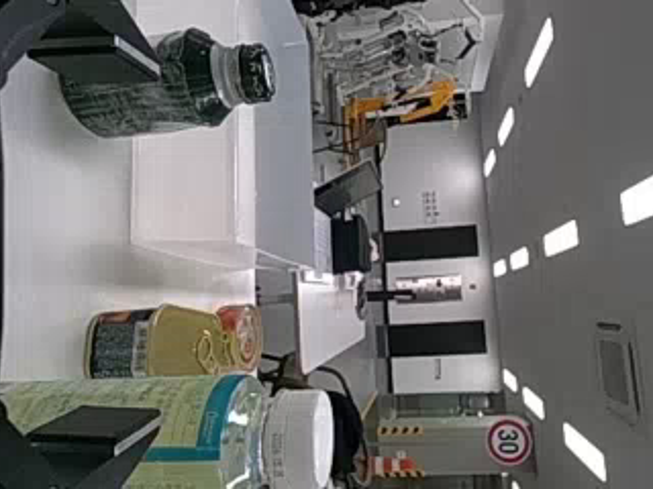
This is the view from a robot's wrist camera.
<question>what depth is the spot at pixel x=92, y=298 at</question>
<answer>331 millimeters</answer>
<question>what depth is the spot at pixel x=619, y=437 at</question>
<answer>3295 millimeters</answer>
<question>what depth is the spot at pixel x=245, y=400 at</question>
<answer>190 millimeters</answer>
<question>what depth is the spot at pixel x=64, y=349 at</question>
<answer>303 millimeters</answer>
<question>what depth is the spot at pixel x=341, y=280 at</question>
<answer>1748 millimeters</answer>
